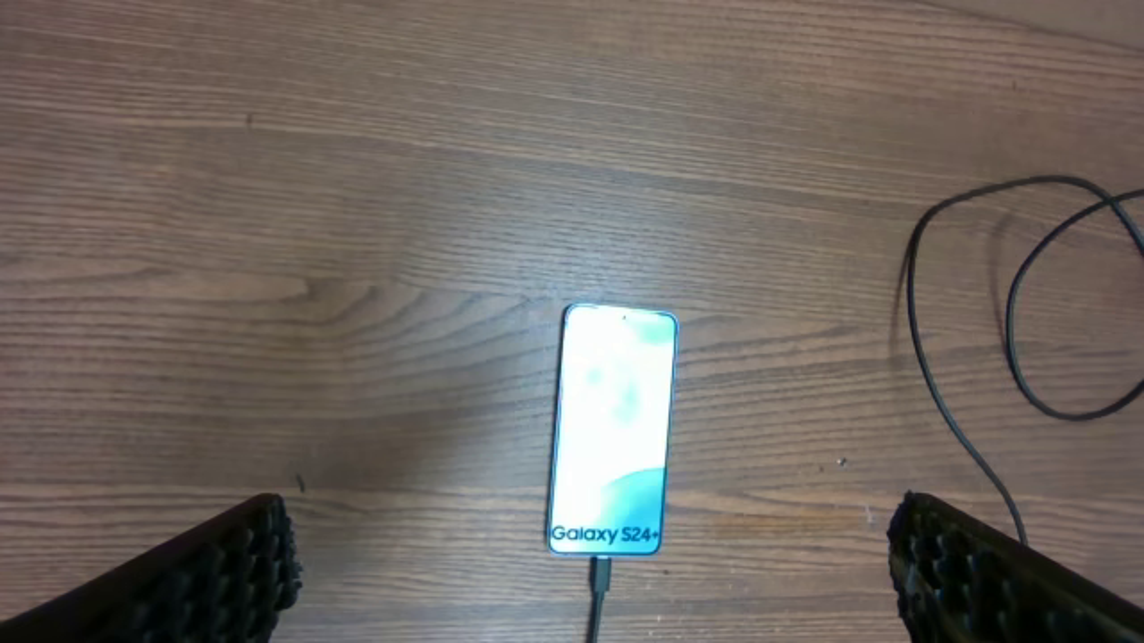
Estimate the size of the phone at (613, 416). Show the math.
True size: about 15.7 cm
Endpoints: (603, 554), (622, 308)
Size in the image = sqrt((622 - 603)^2 + (554 - 308)^2) = 247 px
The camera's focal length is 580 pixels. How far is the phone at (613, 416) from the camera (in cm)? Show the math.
Depth = focal length * true size / size in the image = 580 * 15.7 / 247 = 36.9 cm
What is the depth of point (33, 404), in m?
0.313
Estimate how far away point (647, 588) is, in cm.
38.2
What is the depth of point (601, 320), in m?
0.372
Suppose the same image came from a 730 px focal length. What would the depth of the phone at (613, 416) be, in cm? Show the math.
Depth = focal length * true size / size in the image = 730 * 15.7 / 247 = 46.4 cm
